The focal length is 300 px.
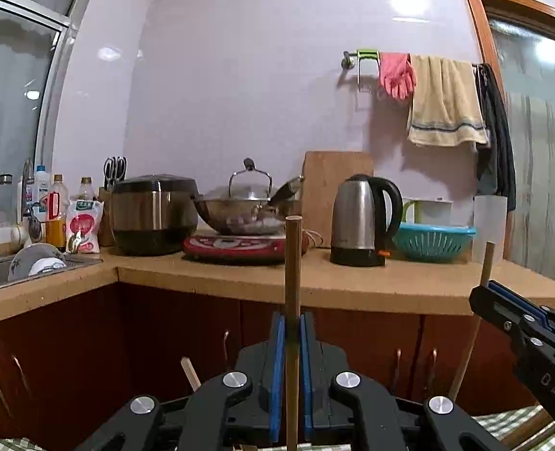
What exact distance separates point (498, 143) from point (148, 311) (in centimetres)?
120.6

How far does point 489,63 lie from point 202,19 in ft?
4.352

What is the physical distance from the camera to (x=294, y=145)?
43.66 inches

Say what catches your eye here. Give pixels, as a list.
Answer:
- brown wooden chopstick (293, 275)

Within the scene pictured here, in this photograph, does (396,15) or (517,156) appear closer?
(396,15)

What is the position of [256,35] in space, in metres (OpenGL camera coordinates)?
(-0.103, 0.848, -1.130)

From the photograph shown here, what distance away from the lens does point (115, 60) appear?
3.922 feet

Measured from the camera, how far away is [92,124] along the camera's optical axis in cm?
113.7

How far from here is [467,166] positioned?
0.922 metres

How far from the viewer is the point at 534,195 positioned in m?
1.052

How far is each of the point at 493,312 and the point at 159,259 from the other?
0.794m

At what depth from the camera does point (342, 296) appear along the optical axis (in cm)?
51.5

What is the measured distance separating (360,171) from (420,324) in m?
0.648

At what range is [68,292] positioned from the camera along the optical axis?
0.512 m

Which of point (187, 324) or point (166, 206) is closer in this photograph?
point (187, 324)

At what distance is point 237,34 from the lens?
1154 millimetres

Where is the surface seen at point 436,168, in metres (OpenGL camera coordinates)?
(0.576, 0.217, -0.961)
